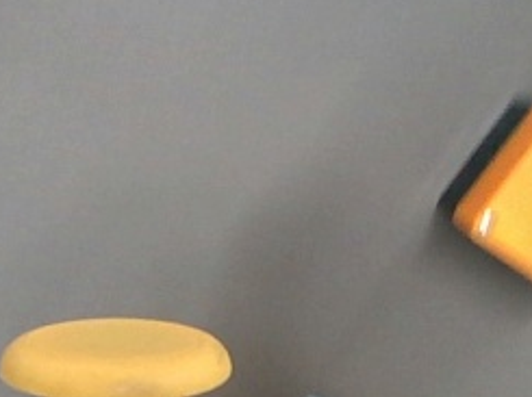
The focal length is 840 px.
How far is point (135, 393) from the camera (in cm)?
14.2
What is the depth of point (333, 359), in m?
0.505
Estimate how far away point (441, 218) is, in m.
0.478
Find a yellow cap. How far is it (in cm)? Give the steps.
Position in the image: (98, 372)
Edges: (1, 373), (229, 373)
Apparent size = 229 − 1 = 228 px
Real size ≈ 4.1 cm
Depth = focal length × real size ÷ apparent size = 840 × 4.1 ÷ 228 = 15.1 cm
